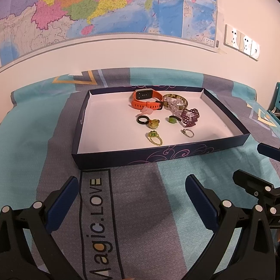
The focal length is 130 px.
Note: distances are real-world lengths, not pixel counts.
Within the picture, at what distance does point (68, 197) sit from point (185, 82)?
1.434 feet

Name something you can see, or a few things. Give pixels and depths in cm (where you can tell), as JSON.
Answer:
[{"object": "dark blue tray", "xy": [117, 160], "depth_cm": 15.8}, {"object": "orange watch", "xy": [146, 100]}, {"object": "cloth", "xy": [22, 140], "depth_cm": 18.5}, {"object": "map", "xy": [87, 19]}, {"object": "purple bead bracelet", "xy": [190, 117]}, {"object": "silver ring", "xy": [188, 132]}]

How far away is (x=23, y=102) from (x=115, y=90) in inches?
13.57

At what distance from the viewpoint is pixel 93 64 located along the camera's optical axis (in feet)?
1.080

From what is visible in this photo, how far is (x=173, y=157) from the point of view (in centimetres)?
17.7

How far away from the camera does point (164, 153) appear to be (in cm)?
16.4

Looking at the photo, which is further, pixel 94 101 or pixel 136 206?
pixel 94 101

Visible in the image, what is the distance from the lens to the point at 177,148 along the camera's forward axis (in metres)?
0.163

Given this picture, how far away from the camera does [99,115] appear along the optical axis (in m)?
0.243

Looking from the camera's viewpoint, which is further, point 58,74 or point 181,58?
point 181,58

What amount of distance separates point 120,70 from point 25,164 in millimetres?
340

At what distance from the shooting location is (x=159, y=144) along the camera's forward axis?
7.77 inches

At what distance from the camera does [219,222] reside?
0.055 meters

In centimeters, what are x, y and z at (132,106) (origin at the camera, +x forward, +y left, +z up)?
(26.1, 1.4, 6.8)

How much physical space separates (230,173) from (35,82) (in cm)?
56.8

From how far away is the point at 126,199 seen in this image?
0.455 feet

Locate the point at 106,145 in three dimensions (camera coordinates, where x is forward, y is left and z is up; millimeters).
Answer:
(190, 50, -8)

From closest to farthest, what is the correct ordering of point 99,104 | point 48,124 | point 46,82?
point 48,124
point 99,104
point 46,82
